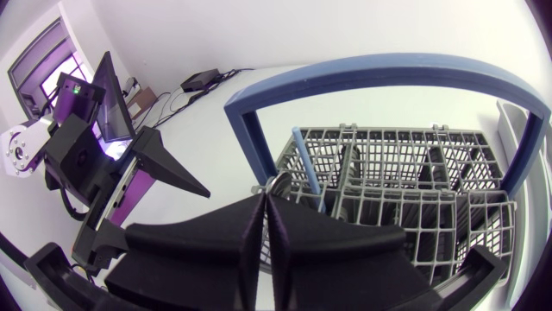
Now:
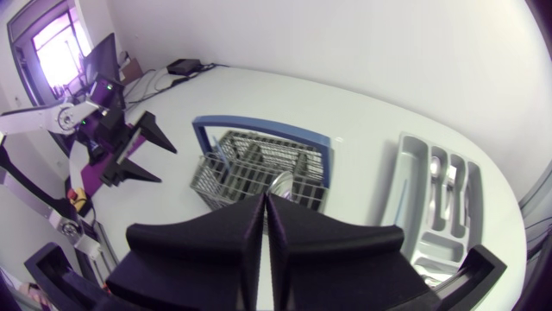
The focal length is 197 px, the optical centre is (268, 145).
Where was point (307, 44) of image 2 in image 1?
[349, 18]
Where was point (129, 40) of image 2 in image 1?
[137, 68]
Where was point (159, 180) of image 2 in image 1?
hidden
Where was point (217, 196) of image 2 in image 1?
hidden
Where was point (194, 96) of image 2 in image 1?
[219, 108]
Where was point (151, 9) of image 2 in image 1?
[153, 27]
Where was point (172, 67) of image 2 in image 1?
[187, 83]
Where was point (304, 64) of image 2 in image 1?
[351, 44]
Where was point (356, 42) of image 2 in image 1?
[408, 5]
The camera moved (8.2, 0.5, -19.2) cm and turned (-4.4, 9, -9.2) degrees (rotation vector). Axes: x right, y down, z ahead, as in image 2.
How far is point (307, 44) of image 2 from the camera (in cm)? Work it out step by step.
Match in image 1: (349, 18)
Lens distortion: too large to triangulate
Depth by eye ≈ 65.1 cm
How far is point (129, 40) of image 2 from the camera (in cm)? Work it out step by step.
Match in image 1: (137, 68)
Lens distortion: too large to triangulate
Depth by eye ≈ 148.9 cm
